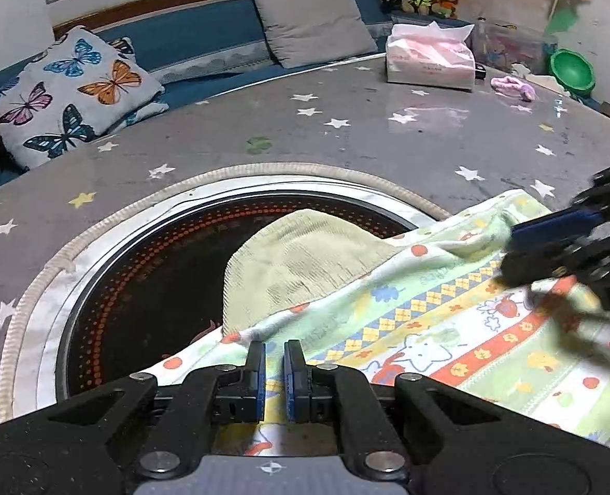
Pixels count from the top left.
Question: need distance the counter seen at (322, 127) to pixel (590, 281)
I need it in cm.
Answer: 29 centimetres

Question: When you look at this photo, can you tell me which of the two, the round burner seen at (167, 267) or the cloth seen at (452, 329), is positioned farther away from the camera that took it?
Answer: the round burner

Question: Tell me the distance between the cloth seen at (452, 329) and the round burner seen at (167, 267). I need it in cm.
Answer: 17 centimetres

Question: What distance is there between pixel (88, 165) and pixel (414, 406) (cm)?
Answer: 38 centimetres

Question: how far pixel (179, 398) from pixel (523, 116)
I need it in cm.
Answer: 48 centimetres

